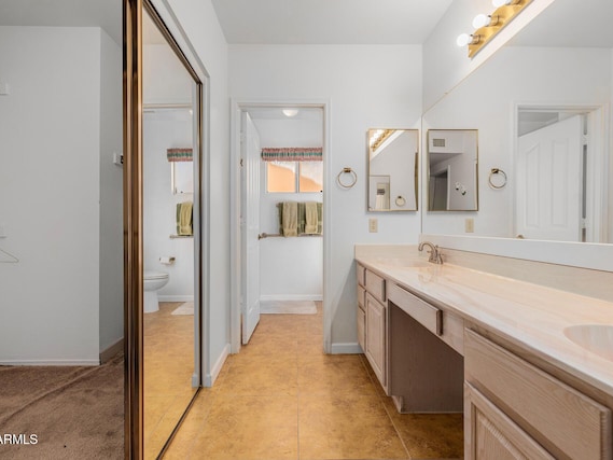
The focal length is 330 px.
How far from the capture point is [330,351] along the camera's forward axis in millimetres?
2604

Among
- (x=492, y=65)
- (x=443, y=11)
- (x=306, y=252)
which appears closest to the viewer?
(x=492, y=65)

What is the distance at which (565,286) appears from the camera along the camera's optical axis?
1241mm

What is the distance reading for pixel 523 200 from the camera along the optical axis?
1477 mm

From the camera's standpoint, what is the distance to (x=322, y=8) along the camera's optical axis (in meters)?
2.16

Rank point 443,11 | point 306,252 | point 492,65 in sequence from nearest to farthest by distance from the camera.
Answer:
point 492,65 < point 443,11 < point 306,252

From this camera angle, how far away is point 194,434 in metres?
1.61

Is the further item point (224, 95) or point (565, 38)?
point (224, 95)

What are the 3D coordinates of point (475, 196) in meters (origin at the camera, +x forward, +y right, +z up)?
(1.95, 1.01, 0.20)

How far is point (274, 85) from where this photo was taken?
102 inches

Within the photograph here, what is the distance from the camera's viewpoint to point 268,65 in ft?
8.50

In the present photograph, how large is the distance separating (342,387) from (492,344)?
57.1 inches

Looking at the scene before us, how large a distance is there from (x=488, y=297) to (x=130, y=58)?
1.54m

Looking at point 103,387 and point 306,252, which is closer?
point 103,387

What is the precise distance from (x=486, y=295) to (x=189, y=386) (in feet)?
5.38

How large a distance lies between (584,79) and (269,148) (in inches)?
138

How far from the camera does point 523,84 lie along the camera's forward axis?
146 cm

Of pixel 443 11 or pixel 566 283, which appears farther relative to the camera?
pixel 443 11

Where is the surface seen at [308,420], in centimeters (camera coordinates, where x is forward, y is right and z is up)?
(172, 1, -100)

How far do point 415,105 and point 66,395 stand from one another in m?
2.72

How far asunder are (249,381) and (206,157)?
1.47m

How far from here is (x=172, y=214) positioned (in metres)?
1.57

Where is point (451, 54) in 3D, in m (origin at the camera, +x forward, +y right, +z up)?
(2.16, 0.96, 1.16)
